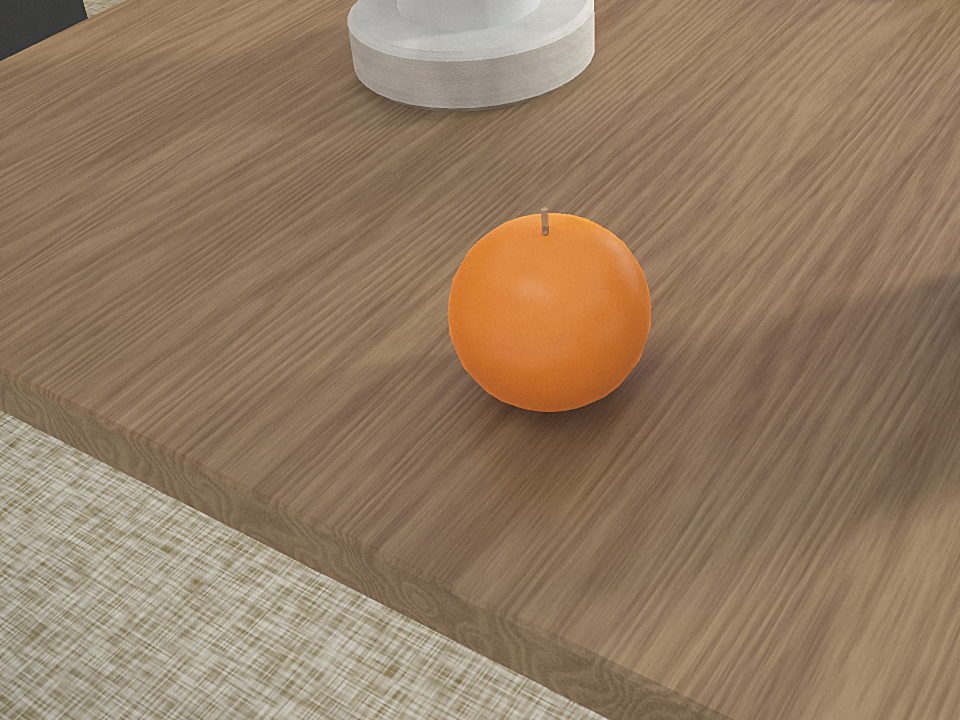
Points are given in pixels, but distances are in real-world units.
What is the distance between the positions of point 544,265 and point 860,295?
0.159m

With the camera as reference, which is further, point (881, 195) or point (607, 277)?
point (881, 195)

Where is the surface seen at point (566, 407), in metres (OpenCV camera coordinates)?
(0.031, 0.017, 0.420)

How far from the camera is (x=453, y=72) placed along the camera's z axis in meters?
0.618

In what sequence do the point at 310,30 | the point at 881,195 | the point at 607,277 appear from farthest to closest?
the point at 310,30, the point at 881,195, the point at 607,277

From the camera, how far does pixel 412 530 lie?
1.309 ft

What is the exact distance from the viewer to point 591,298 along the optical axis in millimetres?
397

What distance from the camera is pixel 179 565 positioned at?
1488 mm

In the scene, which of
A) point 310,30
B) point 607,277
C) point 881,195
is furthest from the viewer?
point 310,30

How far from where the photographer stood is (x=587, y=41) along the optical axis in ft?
2.138

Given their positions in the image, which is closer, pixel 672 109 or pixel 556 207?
pixel 556 207

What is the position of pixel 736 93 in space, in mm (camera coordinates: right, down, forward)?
(138, -144, 629)

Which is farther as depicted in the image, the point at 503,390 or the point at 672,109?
the point at 672,109

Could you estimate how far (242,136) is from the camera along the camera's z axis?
2.075 feet

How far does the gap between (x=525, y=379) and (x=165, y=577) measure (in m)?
1.176

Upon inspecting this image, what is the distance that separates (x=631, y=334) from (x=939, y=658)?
14.2 centimetres

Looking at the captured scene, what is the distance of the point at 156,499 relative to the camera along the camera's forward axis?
1584 mm

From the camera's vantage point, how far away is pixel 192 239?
1.820 feet

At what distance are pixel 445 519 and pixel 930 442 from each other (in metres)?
0.174

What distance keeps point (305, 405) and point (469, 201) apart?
15.7 centimetres

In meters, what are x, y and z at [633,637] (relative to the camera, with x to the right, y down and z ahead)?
(0.047, 0.085, 0.358)

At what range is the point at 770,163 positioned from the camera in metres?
0.570

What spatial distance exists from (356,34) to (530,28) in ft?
0.320
